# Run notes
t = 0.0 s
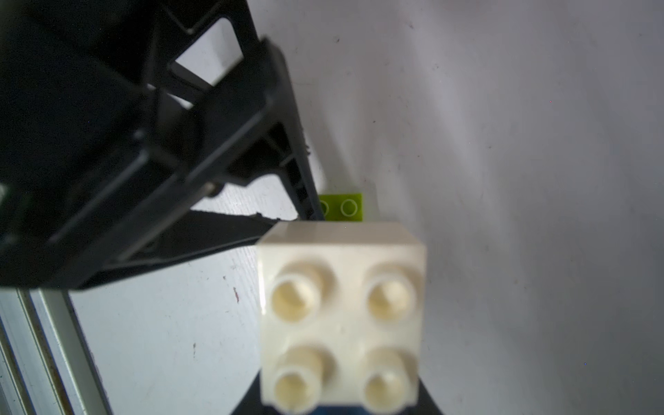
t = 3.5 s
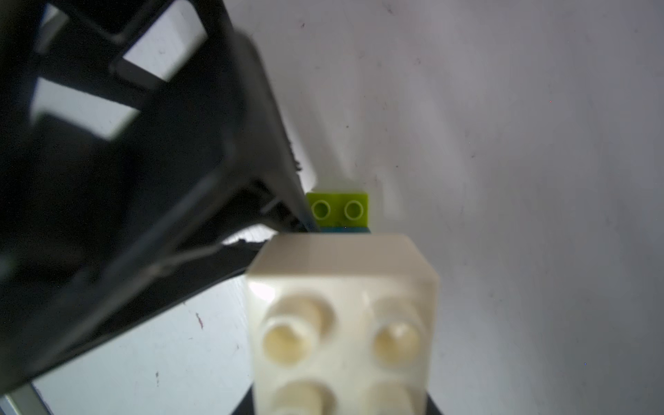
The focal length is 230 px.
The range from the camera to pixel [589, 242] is 139 millimetres.
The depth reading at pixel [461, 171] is 132 millimetres.
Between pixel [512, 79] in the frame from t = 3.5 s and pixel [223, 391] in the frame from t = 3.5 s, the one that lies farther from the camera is pixel [223, 391] in the frame from t = 3.5 s.
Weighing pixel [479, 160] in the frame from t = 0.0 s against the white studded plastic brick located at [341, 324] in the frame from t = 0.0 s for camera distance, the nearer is the white studded plastic brick located at [341, 324] in the frame from t = 0.0 s.
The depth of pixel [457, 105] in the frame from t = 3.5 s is 128 millimetres.
